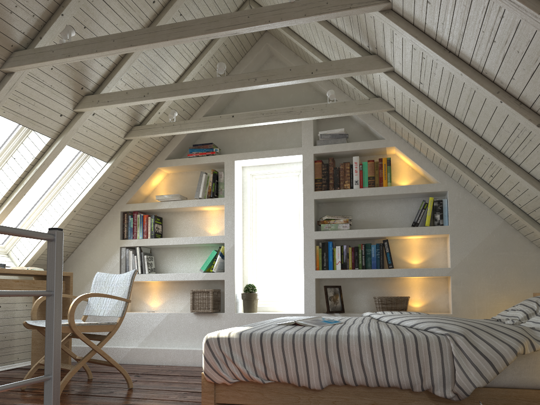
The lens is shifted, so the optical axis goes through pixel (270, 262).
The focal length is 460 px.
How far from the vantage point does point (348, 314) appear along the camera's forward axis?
3.70 metres

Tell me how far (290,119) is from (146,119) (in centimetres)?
121

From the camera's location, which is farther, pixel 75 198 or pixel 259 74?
pixel 75 198

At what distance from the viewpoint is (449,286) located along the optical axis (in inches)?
144

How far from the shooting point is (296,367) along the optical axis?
1.89 m

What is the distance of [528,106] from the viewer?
188cm

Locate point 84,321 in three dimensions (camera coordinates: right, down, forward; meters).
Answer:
(-1.34, 0.42, 3.35)

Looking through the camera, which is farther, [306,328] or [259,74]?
[259,74]

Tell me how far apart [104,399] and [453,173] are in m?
2.83

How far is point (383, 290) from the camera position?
383 cm

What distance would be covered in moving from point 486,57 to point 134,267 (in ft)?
10.9

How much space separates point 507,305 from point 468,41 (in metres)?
2.18

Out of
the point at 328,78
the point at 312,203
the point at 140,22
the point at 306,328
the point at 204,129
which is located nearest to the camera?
the point at 306,328

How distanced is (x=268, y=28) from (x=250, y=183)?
212 cm

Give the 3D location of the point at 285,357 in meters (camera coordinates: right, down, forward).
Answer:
(0.06, 0.39, 1.90)

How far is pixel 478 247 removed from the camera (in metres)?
3.47

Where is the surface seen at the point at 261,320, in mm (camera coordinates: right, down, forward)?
(-69, 483, 3888)

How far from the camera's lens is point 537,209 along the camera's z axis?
2.76 m

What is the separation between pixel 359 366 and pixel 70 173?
311 centimetres

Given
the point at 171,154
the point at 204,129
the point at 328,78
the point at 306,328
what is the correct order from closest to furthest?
the point at 306,328, the point at 328,78, the point at 204,129, the point at 171,154

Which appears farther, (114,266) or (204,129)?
(114,266)

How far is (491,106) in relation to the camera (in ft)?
6.94

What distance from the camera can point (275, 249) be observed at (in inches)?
168
